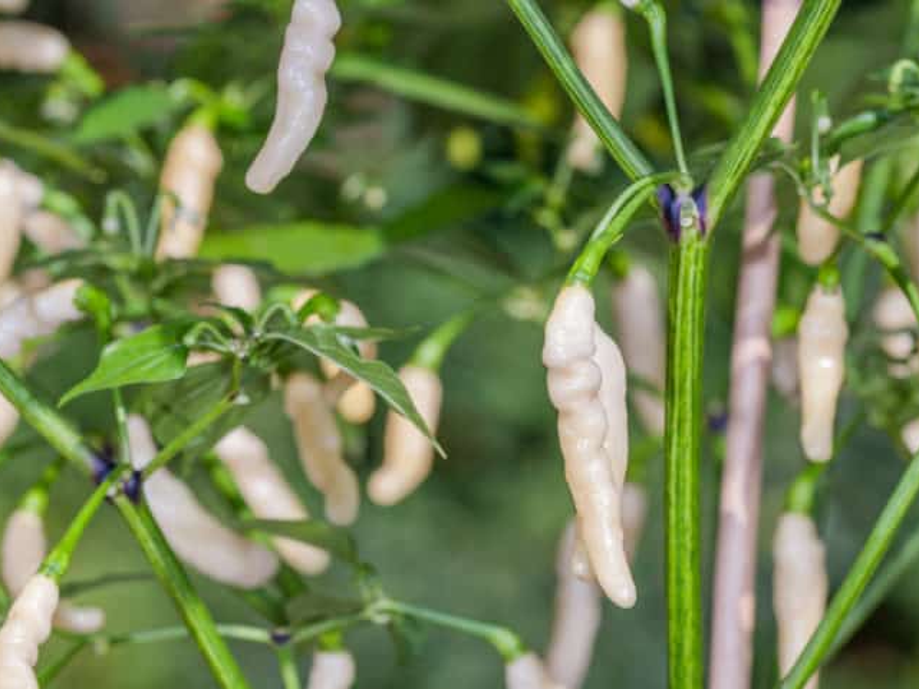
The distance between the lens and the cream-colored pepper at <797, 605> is 44cm.
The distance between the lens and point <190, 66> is 56cm.
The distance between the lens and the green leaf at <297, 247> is 51cm.
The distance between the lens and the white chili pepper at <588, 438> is 36cm.
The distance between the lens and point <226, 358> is 41cm.
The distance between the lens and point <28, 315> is 43cm.
